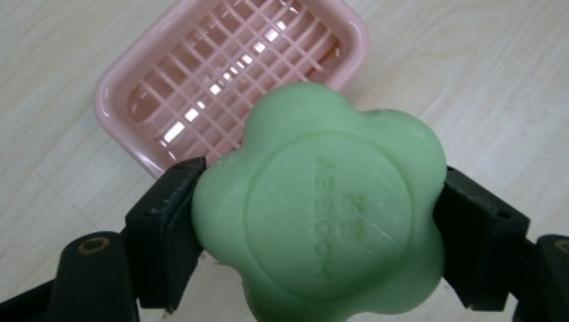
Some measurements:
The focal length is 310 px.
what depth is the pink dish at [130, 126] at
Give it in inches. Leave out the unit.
5.8
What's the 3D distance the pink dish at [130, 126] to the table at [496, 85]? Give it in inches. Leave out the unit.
8.0
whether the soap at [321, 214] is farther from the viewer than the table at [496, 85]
No
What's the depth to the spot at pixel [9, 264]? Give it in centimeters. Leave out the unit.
16.7
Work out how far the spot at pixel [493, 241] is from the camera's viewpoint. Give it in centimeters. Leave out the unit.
6.8
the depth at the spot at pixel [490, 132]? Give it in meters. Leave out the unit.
0.183
